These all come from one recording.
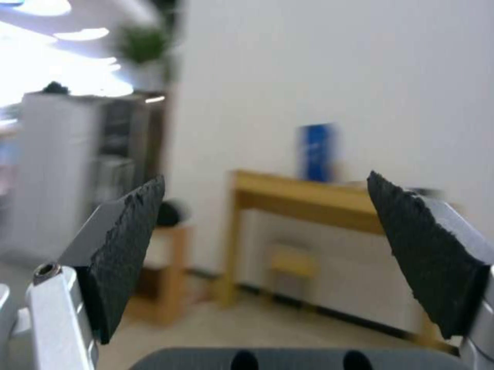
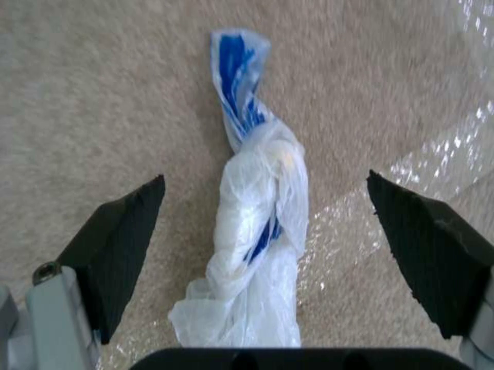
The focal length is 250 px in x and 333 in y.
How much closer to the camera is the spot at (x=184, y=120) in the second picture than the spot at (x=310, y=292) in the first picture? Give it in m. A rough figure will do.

1.9 metres.

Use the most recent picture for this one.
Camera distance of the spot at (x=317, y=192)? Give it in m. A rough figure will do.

0.2 metres.

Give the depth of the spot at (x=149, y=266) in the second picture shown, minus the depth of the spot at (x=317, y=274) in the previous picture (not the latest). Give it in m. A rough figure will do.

-1.9 metres.

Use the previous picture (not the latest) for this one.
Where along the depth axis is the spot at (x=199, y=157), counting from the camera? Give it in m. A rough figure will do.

2.4 metres.

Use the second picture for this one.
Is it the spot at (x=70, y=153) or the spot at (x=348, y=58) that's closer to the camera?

The spot at (x=70, y=153).

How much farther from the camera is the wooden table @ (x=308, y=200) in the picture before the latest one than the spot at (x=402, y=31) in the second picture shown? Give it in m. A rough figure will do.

1.5 metres.

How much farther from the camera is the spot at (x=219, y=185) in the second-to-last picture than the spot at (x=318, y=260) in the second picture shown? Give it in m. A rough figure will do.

2.2 metres.

